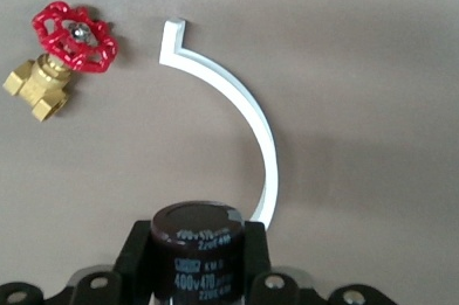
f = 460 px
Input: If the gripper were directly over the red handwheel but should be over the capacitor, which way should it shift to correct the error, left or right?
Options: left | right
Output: right
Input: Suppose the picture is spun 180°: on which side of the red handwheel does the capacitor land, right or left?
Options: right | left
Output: left
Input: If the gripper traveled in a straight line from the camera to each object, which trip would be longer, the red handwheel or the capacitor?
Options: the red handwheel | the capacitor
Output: the red handwheel
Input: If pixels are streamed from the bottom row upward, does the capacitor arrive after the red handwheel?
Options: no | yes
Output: no
